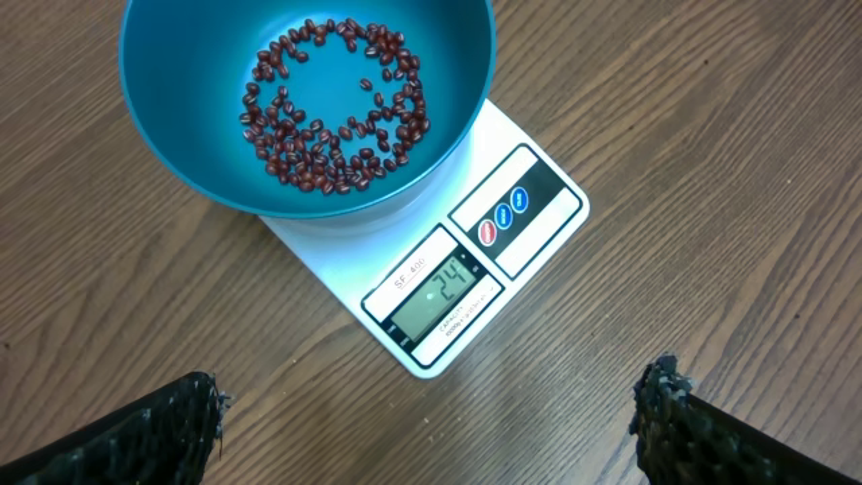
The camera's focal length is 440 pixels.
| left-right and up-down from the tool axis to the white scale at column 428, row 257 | Left 0.2 cm, down 5.0 cm. |
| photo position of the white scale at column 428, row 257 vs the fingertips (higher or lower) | Higher. |
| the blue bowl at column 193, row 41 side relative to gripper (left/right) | Left. |
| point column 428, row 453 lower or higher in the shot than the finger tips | Lower. |
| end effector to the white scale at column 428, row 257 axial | 15.9 cm. |
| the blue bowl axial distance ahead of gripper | 18.2 cm. |
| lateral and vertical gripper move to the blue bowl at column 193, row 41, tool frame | Left 12.6 cm, up 6.8 cm. |
